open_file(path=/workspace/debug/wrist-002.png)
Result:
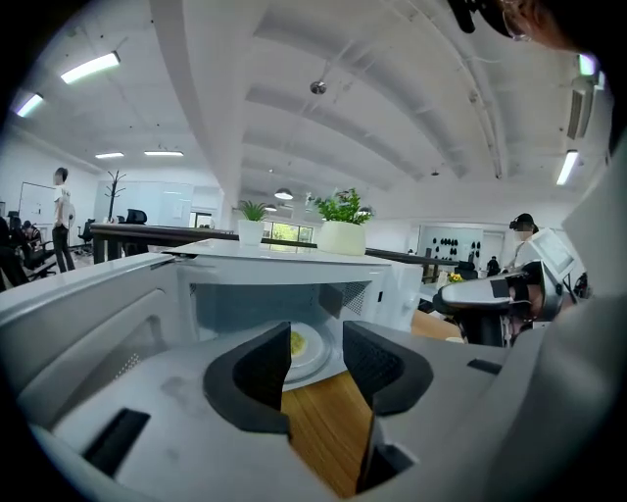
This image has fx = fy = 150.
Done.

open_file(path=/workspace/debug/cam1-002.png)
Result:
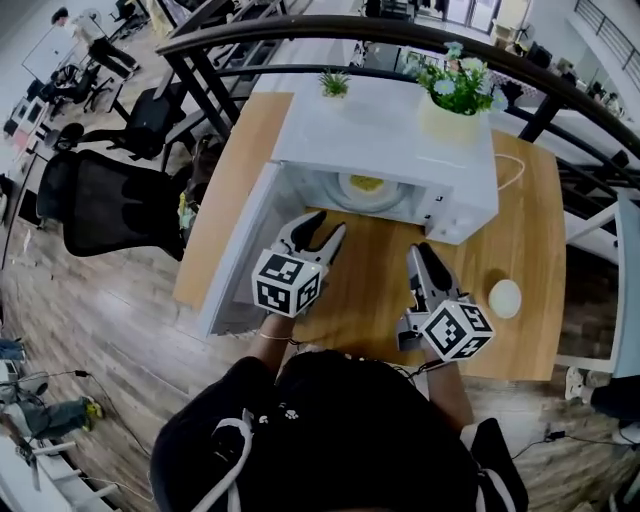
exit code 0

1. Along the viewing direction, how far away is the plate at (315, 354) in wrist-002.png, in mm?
255 millimeters, roughly.
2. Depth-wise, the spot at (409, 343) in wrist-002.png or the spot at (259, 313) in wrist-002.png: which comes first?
Going with the spot at (409, 343) in wrist-002.png.
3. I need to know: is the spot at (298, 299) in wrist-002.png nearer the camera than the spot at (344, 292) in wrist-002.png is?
Nope.
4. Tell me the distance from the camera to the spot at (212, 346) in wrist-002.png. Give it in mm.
Around 61 millimeters.
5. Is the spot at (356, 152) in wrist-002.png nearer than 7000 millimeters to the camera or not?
Yep.
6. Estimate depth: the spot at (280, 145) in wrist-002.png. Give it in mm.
The depth is 3257 millimeters.
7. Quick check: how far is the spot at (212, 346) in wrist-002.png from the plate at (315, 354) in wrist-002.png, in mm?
254 millimeters
